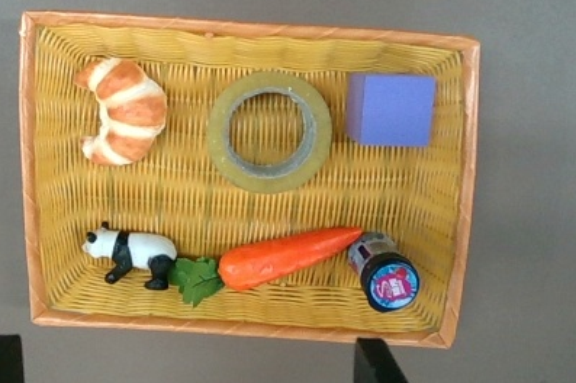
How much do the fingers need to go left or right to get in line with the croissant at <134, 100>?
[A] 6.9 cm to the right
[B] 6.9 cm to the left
[B] 6.9 cm to the left
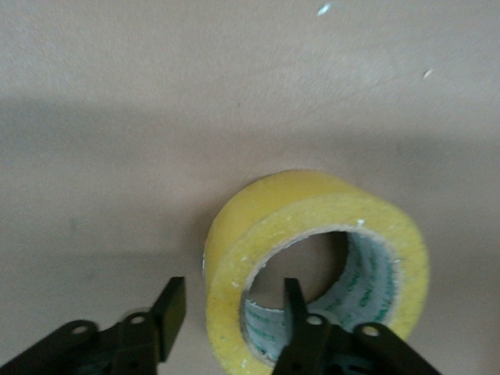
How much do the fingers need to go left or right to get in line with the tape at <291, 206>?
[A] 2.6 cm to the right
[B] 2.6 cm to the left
[A] 2.6 cm to the right
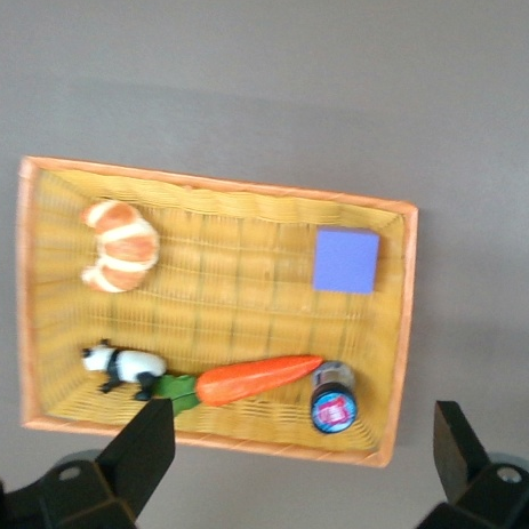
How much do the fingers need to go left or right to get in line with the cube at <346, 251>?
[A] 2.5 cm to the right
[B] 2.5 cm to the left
[A] 2.5 cm to the right
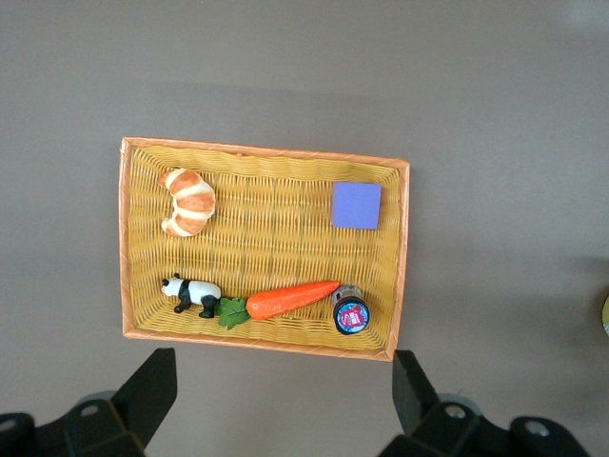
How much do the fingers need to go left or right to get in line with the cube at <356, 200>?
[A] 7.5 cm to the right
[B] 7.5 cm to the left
[A] 7.5 cm to the right
